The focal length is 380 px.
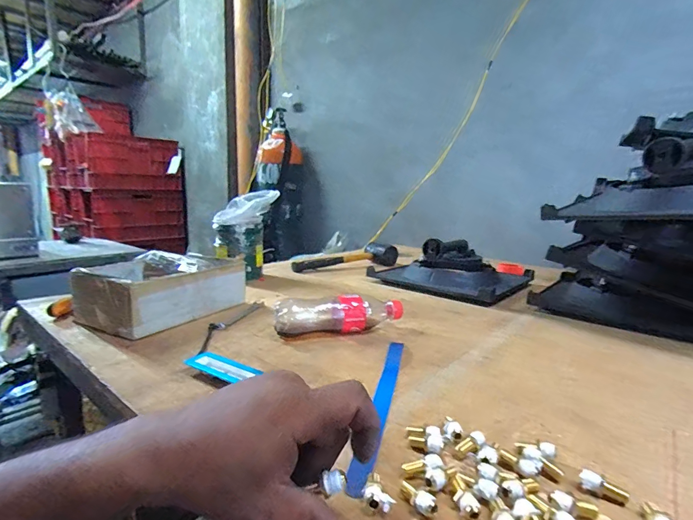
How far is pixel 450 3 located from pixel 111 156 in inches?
69.57

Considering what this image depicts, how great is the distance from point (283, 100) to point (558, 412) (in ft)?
5.59

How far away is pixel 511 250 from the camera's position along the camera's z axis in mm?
1414

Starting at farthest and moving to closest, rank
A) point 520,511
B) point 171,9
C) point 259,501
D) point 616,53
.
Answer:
point 171,9 > point 616,53 > point 520,511 > point 259,501

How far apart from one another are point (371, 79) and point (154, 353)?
1.50 m

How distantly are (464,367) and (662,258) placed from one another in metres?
0.39

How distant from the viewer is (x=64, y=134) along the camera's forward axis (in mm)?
2240

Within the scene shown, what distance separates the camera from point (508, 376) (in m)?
0.44

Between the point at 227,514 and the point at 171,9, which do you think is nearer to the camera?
the point at 227,514

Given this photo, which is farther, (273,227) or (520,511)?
(273,227)

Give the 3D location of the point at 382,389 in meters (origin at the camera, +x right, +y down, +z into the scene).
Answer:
(0.039, 0.138, 0.405)

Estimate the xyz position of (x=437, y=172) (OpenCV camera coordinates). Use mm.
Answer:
(341, -330, 1428)

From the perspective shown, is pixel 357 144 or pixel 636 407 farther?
pixel 357 144

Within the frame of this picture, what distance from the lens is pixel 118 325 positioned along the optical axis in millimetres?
513

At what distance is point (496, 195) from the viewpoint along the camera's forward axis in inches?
54.76

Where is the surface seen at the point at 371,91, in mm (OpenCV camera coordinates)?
(106, -728, 1644)

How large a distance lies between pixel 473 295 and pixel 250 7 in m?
1.88

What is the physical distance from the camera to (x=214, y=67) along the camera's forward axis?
192.1 cm

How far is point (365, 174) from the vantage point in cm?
169.0

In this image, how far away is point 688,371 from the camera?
459 mm

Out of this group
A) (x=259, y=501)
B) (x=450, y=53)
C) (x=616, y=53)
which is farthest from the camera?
(x=450, y=53)

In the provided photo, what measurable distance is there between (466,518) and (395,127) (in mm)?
1583

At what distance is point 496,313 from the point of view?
2.271 feet
